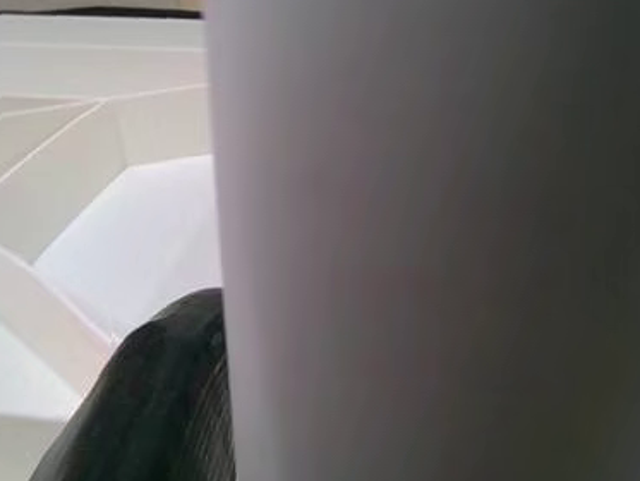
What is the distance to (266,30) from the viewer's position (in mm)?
51

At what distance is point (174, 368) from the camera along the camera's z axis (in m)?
0.067

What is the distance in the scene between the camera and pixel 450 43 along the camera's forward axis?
45 mm

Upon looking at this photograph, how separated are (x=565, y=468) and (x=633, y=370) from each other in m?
0.010

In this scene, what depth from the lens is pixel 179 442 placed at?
2.49 inches

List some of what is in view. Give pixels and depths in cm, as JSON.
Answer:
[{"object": "leg", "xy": [520, 241], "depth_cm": 4.8}]

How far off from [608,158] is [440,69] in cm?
1.2

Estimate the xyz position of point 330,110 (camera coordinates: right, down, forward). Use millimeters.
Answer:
(1, -9, 50)

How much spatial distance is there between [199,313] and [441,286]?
1.31 inches

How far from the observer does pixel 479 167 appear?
1.86 inches

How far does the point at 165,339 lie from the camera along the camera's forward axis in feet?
0.235

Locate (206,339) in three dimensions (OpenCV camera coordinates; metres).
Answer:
(-0.012, 0.010, 0.072)

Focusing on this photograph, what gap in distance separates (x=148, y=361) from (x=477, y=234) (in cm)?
3.6

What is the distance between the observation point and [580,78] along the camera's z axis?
0.142 ft

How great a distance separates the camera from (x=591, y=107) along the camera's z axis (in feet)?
0.143
